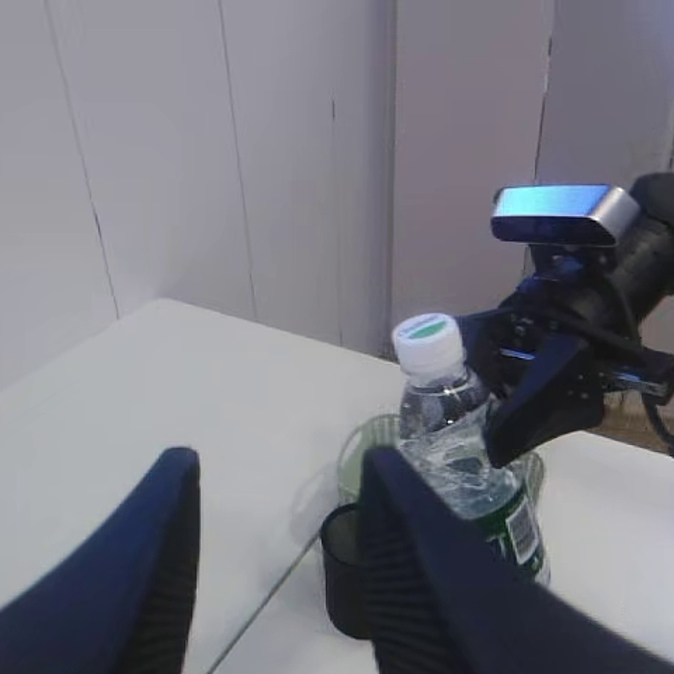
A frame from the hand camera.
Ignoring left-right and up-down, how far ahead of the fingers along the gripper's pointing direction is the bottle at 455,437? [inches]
8.5 in
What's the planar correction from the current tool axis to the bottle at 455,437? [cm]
9.6 cm to the right and 11.9 cm down
